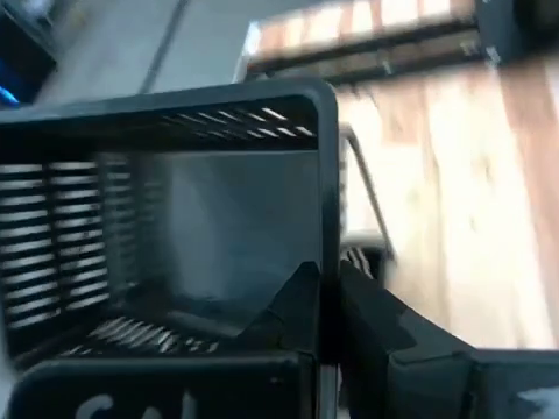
Question: How far would I have to move to get from pixel (281, 303) to pixel (544, 175) in a straight line, in cm? Roughly is fine. Answer in JSON.
Answer: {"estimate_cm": 37}

Question: How far would I have to move to get from pixel (138, 322) to pixel (41, 355) in a straight line, in cm? Roughly is fine. Answer in JSON.
Answer: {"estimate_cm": 4}

Question: How far would I have to move to get from pixel (361, 76) to pixel (73, 32) in a straight line, in cm? Roughly is fine. Answer in JSON.
Answer: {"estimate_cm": 357}

